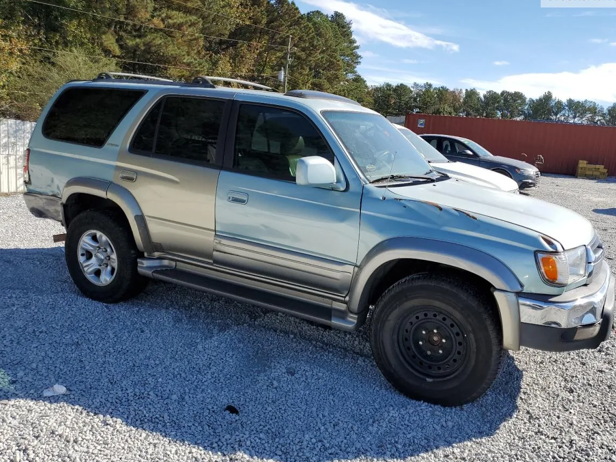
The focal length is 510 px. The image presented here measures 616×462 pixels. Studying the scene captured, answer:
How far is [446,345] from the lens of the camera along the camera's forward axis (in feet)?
10.5

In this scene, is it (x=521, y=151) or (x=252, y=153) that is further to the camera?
(x=521, y=151)

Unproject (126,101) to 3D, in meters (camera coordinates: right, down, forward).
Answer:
(-1.59, -1.13, 4.51)

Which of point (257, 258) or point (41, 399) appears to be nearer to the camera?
point (41, 399)

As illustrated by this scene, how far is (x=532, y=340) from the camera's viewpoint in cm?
295

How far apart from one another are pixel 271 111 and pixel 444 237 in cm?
166

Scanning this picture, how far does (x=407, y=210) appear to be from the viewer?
3255 millimetres

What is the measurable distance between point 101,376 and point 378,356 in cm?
184

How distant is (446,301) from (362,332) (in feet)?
4.85

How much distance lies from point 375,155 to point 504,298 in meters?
1.46

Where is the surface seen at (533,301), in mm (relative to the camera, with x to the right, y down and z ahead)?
(1308, 412, 2910)

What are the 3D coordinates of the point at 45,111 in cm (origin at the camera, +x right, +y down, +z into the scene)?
(-247, -112, 489)

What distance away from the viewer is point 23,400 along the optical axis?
3064 millimetres

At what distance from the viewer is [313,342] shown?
4117mm

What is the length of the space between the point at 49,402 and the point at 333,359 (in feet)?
6.24

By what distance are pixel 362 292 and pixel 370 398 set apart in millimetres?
697

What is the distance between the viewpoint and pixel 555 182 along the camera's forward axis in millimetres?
21044

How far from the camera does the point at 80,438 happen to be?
275 centimetres

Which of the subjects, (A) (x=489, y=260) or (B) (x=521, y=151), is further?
(B) (x=521, y=151)

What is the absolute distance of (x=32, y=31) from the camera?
2953 cm

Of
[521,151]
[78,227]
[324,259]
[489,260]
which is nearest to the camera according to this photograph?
[489,260]

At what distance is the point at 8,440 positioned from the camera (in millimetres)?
2696

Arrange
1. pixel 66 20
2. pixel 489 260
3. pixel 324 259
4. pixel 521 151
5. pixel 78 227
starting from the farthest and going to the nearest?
pixel 66 20 > pixel 521 151 > pixel 78 227 > pixel 324 259 > pixel 489 260
